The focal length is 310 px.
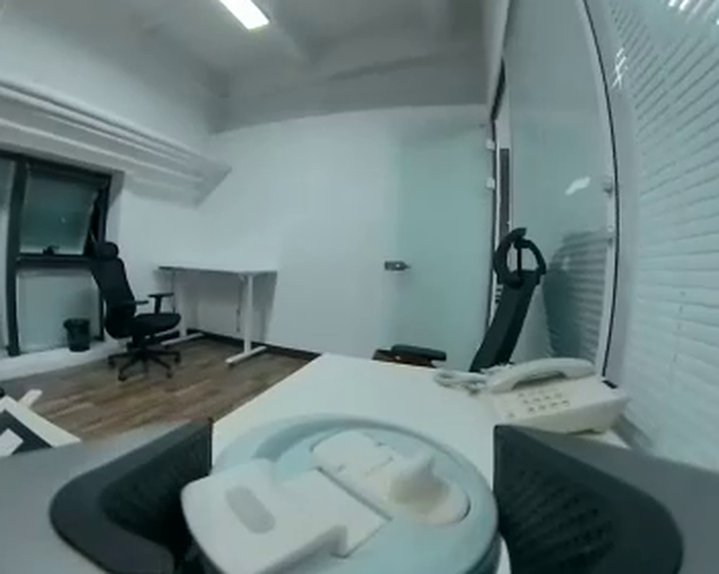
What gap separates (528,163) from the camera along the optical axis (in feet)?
3.755

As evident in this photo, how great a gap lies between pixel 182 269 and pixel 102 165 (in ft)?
4.204

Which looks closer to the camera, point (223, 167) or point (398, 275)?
point (398, 275)

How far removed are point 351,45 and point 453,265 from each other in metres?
2.456

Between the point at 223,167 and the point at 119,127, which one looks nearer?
the point at 119,127

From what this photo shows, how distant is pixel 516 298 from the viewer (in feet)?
2.465

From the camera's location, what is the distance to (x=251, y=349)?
3045mm

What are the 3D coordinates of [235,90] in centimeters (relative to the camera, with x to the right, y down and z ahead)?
(-147.0, -232.7, 310.6)

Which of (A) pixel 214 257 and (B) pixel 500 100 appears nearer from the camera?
(B) pixel 500 100

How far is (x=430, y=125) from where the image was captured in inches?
96.32

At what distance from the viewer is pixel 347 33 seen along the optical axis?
2.582 metres

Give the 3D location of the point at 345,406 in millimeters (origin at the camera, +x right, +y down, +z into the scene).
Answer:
(-24, 207, 515)

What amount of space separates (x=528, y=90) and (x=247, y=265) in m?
2.820

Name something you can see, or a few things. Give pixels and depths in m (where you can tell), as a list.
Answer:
- pale blue-green lid (347, 530)
- white desk phone (550, 399): 0.427 m

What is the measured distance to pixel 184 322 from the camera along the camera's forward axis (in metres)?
3.253

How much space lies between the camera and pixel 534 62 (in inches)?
36.31

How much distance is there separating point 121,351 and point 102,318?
38.3 centimetres

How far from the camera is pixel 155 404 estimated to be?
5.915 feet
